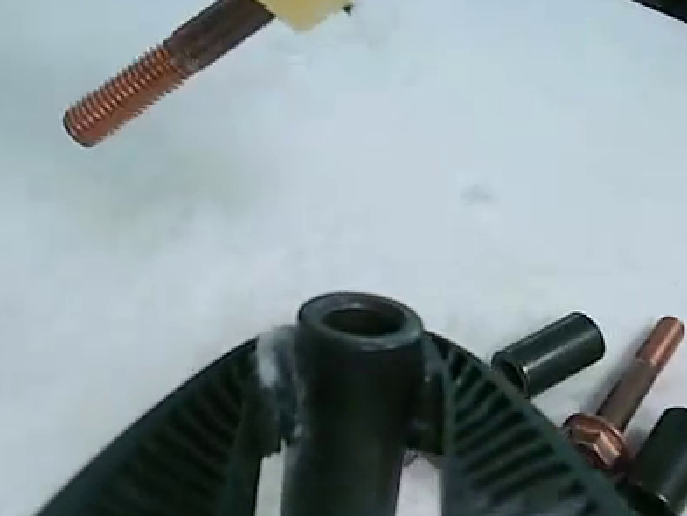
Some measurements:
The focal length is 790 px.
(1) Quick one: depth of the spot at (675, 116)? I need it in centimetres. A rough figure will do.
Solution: 40 centimetres
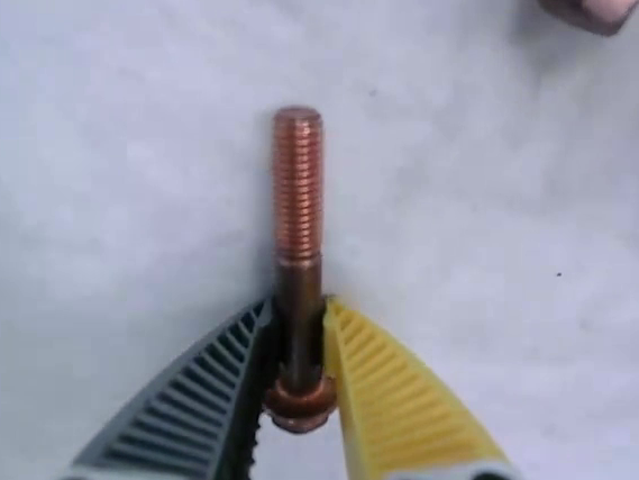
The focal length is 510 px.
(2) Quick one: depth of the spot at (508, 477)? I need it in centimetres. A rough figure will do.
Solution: 8 centimetres
